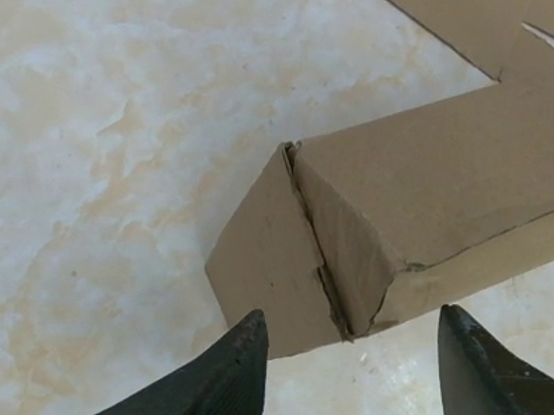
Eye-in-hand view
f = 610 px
depth of the point at (132, 205): 14 inches.
depth of the point at (100, 173): 14 inches.
depth of the point at (446, 138): 7 inches.
